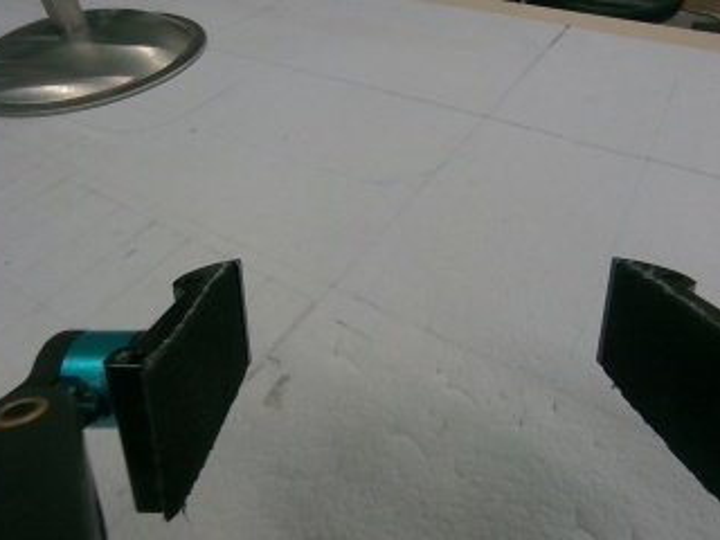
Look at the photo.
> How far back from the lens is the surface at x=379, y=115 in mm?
235mm
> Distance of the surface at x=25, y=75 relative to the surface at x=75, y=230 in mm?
154mm
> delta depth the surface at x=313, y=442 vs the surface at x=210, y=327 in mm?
44mm
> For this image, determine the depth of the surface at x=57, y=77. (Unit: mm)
273mm
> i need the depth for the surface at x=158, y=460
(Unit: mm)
64mm
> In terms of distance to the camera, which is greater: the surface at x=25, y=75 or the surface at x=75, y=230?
The surface at x=25, y=75
